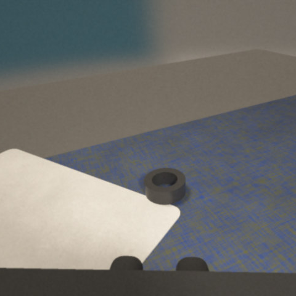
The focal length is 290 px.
The camera sees point <94, 251> at a depth of 11.3 inches.
The camera is separated from point <140, 195> by 14.2 inches.
Point <174, 230> sits 12.0 inches from the camera.
Comparing point <166, 226> and point <260, 110>, the smaller distance from the camera belongs to point <166, 226>.
